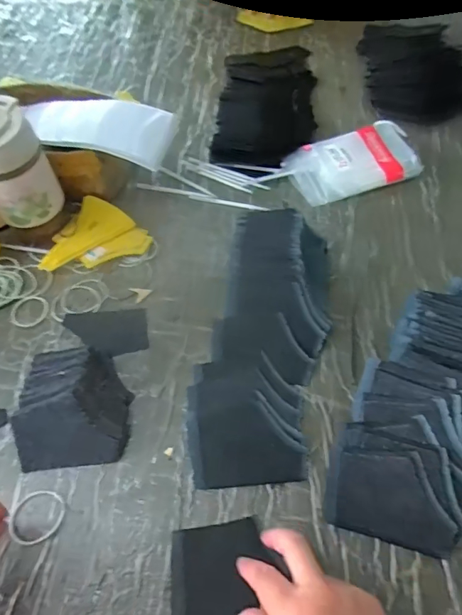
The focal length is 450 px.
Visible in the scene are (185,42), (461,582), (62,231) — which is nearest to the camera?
(461,582)

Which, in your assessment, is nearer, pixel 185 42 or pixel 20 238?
pixel 20 238

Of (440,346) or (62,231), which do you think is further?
(62,231)

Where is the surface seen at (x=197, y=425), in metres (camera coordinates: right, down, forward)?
(-0.032, 0.113, 0.435)

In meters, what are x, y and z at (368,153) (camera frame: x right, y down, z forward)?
(0.187, -0.210, 0.613)

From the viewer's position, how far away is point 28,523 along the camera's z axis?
391 mm

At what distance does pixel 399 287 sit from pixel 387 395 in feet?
0.515

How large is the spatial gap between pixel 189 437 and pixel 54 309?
22.5 cm

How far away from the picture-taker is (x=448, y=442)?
39.1 centimetres

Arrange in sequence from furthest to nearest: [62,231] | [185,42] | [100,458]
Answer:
[185,42]
[62,231]
[100,458]

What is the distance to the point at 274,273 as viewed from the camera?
48.3 cm

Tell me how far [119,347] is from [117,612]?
0.241 m

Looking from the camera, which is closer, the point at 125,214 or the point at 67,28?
the point at 125,214

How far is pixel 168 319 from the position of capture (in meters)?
0.511

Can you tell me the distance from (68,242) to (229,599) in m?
0.428

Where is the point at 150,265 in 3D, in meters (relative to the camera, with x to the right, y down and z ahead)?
(-0.099, -0.052, 0.553)

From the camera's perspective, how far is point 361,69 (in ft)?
2.455

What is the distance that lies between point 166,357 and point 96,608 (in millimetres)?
228

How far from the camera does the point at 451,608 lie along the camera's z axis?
0.344 metres

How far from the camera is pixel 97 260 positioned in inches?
21.88

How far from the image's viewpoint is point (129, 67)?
80.1 cm

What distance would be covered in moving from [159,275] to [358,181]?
29.1 cm

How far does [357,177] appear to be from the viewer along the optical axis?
600mm
